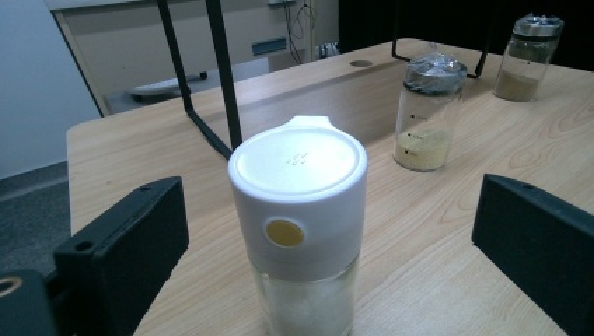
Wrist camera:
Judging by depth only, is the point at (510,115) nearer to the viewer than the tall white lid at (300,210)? no
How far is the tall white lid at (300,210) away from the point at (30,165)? Just about 176 centimeters.
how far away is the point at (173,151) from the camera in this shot 47 centimeters from the camera.
